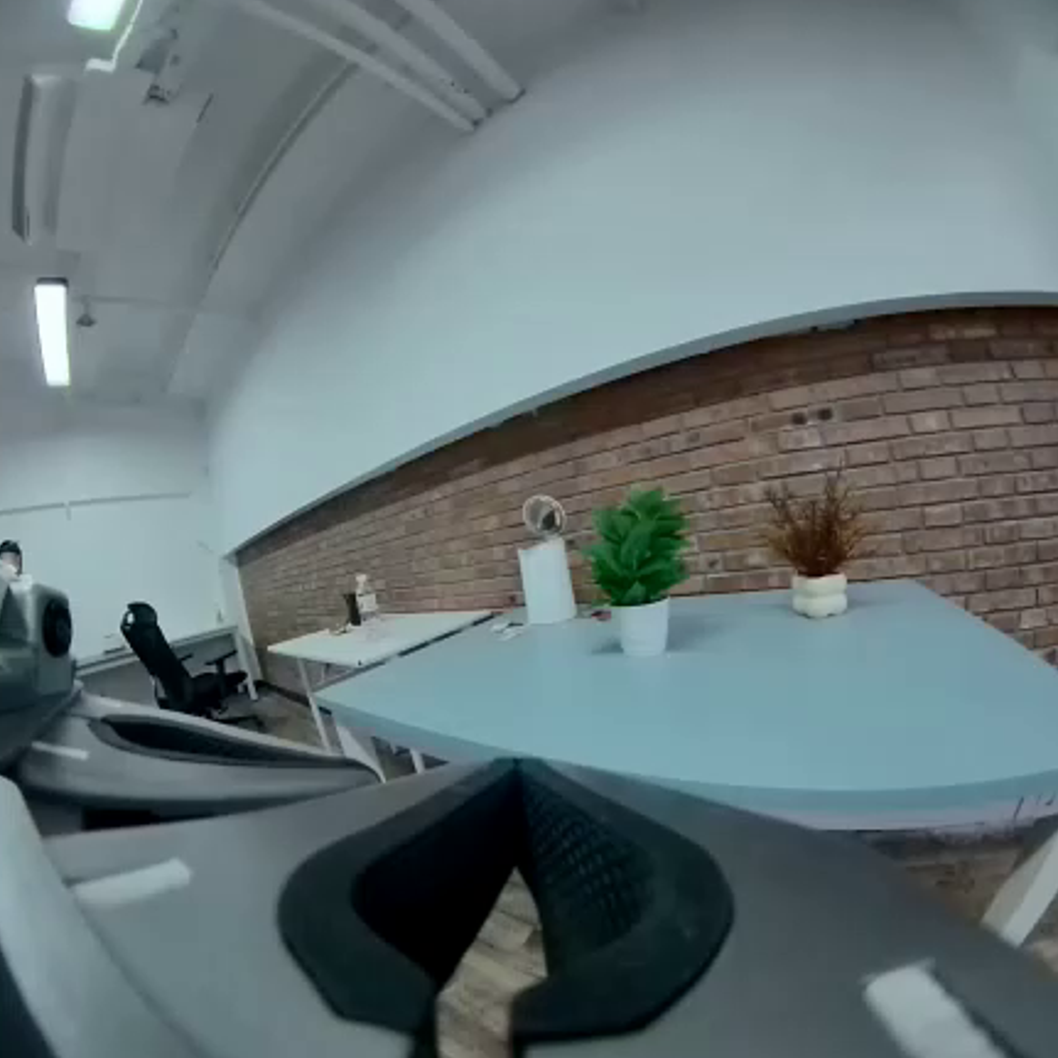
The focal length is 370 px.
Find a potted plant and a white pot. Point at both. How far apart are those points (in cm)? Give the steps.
Potted plant: at (637, 560), depth ≈ 56.7 cm
White pot: at (821, 595), depth ≈ 56.7 cm
Offset across the image ≈ 37.2 cm
Depth offset = 56.7 - 56.7 = 0.0 cm
Distance = sqrt(offset across the image^2 + depth offset^2) = sqrt(37.2^2 + 0.0^2) = 37.2 cm
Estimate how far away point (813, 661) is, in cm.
42.5
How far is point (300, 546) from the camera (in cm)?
219.8
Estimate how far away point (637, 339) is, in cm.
82.1
